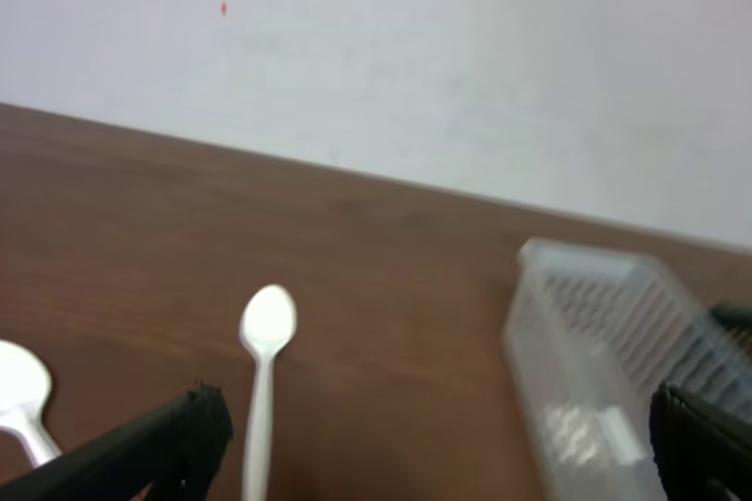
Pointing the fingers straight at the slim white handle @ [258, 443] calls for a shift of 10.5cm left and 15.2cm down.
Seen from the wrist camera, the white basket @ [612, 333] is offset from the fingertips by 16.2cm right.
Along the gripper's pointing direction, the white basket lies ahead of the fingertips by 26.4cm.
The arm's lateral step to align the jaws with the spoon @ [270, 313] is 12.8cm left.
